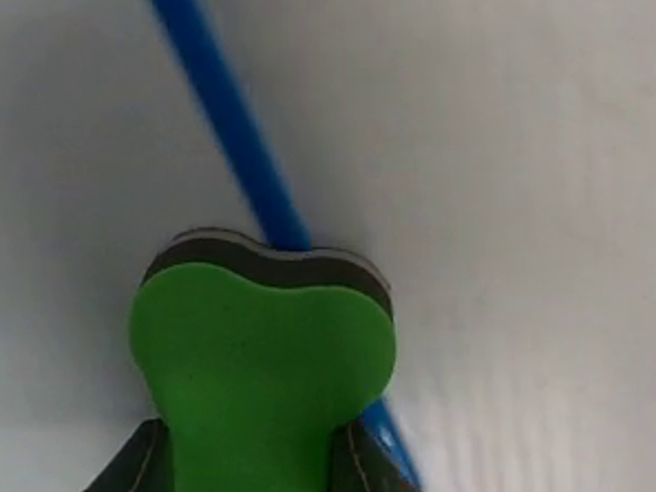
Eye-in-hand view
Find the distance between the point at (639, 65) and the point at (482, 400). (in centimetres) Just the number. 6.3
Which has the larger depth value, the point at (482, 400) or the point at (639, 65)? point at (482, 400)
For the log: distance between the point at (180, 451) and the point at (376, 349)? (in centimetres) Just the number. 3.8
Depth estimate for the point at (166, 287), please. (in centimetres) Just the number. 13.3
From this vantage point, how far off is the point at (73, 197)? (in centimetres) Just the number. 14.0
